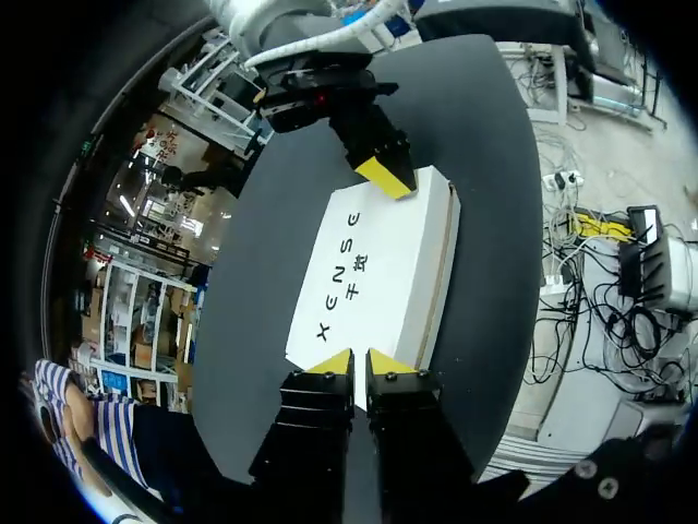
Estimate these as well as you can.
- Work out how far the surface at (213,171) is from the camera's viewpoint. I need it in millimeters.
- Roughly 1319mm
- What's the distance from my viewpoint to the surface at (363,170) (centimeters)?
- Roughly 16cm
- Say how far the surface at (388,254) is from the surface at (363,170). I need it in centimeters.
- Roughly 7cm
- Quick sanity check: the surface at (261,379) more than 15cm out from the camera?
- Yes
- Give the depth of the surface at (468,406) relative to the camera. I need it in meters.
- Roughly 0.16m
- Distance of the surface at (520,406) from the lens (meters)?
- Roughly 0.60m
